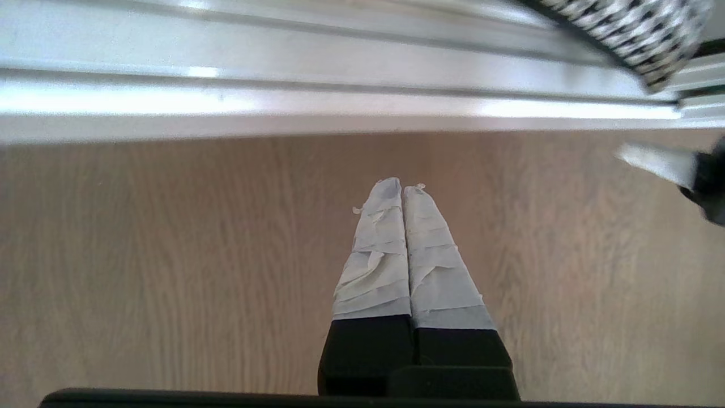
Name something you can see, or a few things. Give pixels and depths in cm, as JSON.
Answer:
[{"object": "silvery door track", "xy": [340, 90], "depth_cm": 27.8}]

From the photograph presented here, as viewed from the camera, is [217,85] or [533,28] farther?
[533,28]

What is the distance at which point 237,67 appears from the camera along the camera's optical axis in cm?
23.5

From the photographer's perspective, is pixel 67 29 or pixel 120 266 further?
pixel 120 266

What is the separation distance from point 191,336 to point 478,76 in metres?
0.341

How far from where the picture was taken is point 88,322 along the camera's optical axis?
0.258 meters

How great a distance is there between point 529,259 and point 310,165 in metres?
0.353

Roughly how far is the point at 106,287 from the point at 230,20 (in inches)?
8.03

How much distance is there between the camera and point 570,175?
525mm

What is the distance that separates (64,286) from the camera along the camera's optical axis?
24.8 centimetres

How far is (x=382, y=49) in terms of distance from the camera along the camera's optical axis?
29.3 cm

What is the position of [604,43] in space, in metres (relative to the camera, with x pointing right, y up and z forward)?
(0.222, 0.152, 0.335)

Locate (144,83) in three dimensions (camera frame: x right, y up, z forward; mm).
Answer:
(-124, 72, 207)

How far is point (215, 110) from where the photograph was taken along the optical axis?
9.10 inches

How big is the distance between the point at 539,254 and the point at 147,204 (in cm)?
48.6

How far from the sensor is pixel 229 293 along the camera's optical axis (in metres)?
0.308

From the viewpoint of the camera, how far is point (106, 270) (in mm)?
260
